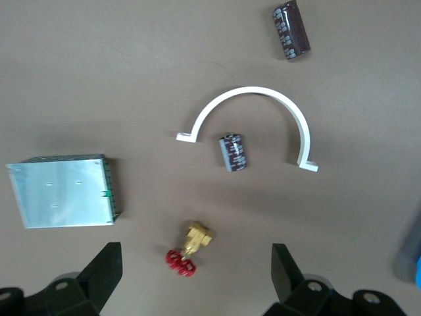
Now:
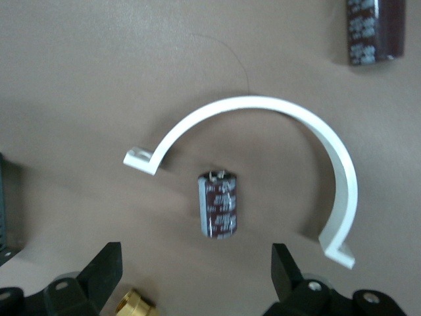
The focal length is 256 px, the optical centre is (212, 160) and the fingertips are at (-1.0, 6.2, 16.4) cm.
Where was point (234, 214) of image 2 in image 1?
[244, 155]
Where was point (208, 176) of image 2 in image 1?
[224, 138]
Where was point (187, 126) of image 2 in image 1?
[207, 112]
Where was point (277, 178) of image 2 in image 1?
[264, 131]
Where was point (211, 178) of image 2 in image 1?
[226, 138]
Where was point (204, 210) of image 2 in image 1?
[226, 157]
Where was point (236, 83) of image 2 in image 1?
[228, 83]
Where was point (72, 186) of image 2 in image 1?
[147, 164]
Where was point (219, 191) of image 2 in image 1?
[232, 143]
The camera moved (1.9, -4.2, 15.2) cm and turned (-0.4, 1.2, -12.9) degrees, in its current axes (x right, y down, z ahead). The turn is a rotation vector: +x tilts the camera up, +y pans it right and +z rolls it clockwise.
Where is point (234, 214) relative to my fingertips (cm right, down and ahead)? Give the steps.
Match in image 1: (244, 155)
Lens distortion: small
Without the rotation = (244, 155) rotated by (0.4, -1.2, 12.9) degrees = (239, 160)
Shift in y = 160 - 214 = -54 px
Pixels from centre = 160 - 160 = 0 px
Depth = (focal length * move down - pixels from centre * move ahead) / shift = (256 * (-4.2) - 0 * 15.2) / (-54) = (-1075.2 - 0) / (-54) = -1075.2 / (-54) = 19.9 cm
Right of the camera = (x - centre x) * depth / focal length = (234 - 212) * 19.9 / 256 = 1.7 cm
Down from the camera = (y - centre y) * depth / focal length = (214 - 160) * 19.9 / 256 = 4.2 cm
From the fingertips = (right, down, depth) - fingertips = (1.7, 4.2, 19.9) - (-1.0, 6.2, 16.4) = (2.7, -2.0, 3.5) cm
Between the fingers? no
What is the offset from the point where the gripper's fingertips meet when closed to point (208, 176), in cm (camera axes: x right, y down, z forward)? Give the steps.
Match in image 1: (224, 138)
Lens distortion: small
Without the rotation = (224, 138) rotated by (0.4, -1.2, 12.9) degrees = (223, 139)
Shift in y = 139 - 176 = -37 px
Pixels from centre = 139 - 160 = -21 px
Depth = (focal length * move down - pixels from centre * move ahead) / shift = (256 * (-4.2) - (-21) * 15.2) / (-37) = (-1075.2 - (-319.2)) / (-37) = -756 / (-37) = 20.4 cm
Right of the camera = (x - centre x) * depth / focal length = (208 - 212) * 20.4 / 256 = -0.3 cm
Down from the camera = (y - centre y) * depth / focal length = (176 - 160) * 20.4 / 256 = 1.3 cm
From the fingertips = (right, down, depth) - fingertips = (-0.3, 1.3, 20.4) - (-1.0, 6.2, 16.4) = (0.7, -4.9, 4.0) cm
Between the fingers? no
